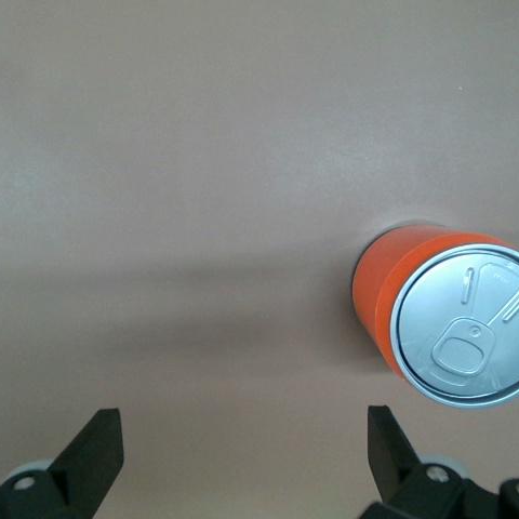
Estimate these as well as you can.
How far to the left or right of where the gripper is pointing is the can seen at column 454, row 324, in inches? Answer: right 7 inches
How much farther forward along the approach axis is the can seen at column 454, row 324 than the fingertips, in inches? Answer: 9 inches
